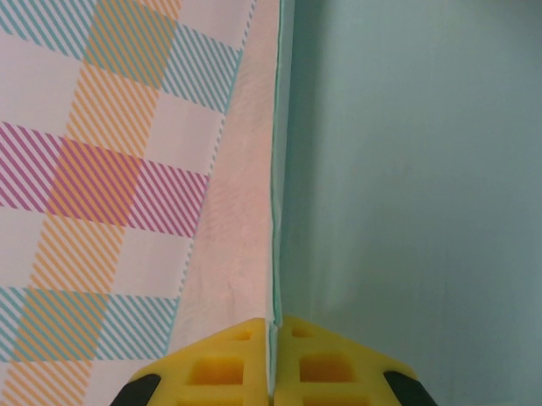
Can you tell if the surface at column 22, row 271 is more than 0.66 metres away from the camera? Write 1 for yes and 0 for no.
0

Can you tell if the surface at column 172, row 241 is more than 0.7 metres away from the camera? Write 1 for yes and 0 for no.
0

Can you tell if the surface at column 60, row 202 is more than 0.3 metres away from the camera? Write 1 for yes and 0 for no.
1

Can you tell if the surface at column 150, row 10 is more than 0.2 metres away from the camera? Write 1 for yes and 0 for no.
1

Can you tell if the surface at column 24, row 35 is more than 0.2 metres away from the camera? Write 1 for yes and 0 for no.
1

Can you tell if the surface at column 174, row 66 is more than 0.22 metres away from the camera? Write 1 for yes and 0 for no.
1

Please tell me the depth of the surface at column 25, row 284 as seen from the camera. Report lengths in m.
0.382 metres

